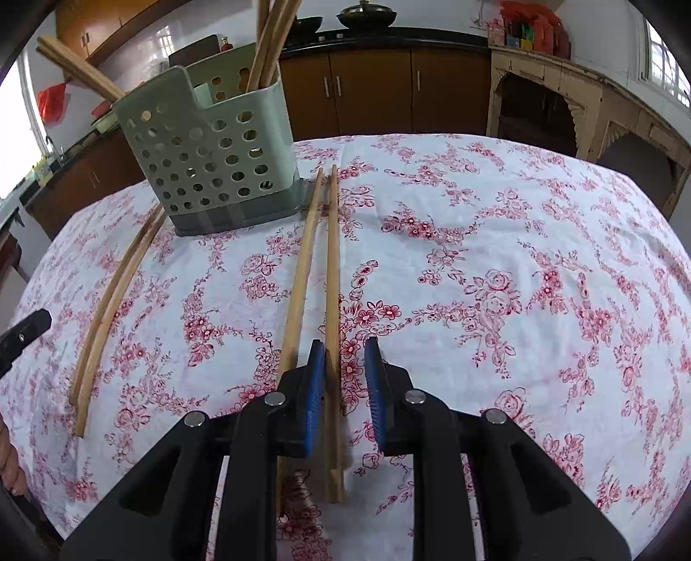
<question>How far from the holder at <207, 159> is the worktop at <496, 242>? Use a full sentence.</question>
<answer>The segment joining the worktop at <496, 242> and the holder at <207, 159> has a length of 21.6 centimeters.</answer>
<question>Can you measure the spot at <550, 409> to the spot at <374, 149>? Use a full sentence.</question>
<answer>The real-world distance between the spot at <550, 409> and the spot at <374, 149> is approximately 28.9 centimeters.</answer>
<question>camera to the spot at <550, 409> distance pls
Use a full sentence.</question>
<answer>The z-distance from the camera to the spot at <550, 409> is 9.4 centimeters.</answer>
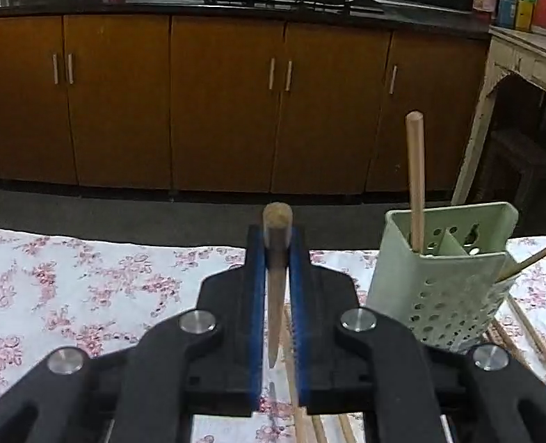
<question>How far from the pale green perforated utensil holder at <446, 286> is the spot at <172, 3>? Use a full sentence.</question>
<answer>The segment joining the spot at <172, 3> and the pale green perforated utensil holder at <446, 286> has a length of 125.8 centimeters.</answer>
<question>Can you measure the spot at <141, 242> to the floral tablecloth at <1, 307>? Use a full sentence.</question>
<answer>The real-world distance between the spot at <141, 242> and the floral tablecloth at <1, 307> is approximately 108.0 centimeters.</answer>
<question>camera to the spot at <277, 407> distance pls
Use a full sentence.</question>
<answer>The z-distance from the camera to the spot at <277, 407> is 33.5 centimeters.</answer>
